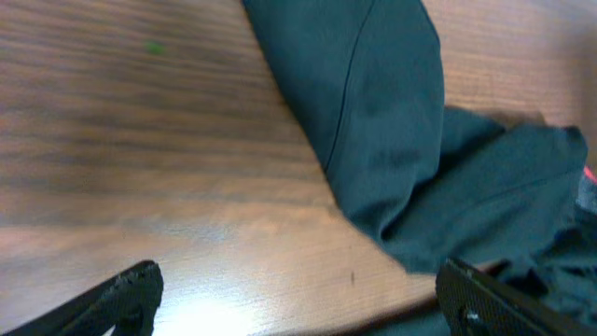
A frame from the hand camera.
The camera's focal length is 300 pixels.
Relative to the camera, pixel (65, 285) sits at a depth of 13.3 centimeters.
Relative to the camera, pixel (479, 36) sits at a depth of 27.1 centimeters.
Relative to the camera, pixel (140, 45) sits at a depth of 15.3 centimeters.
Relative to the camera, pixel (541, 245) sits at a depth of 26.0 centimeters.
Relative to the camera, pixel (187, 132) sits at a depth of 16.0 centimeters.
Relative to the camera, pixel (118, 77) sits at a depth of 14.8 centimeters.
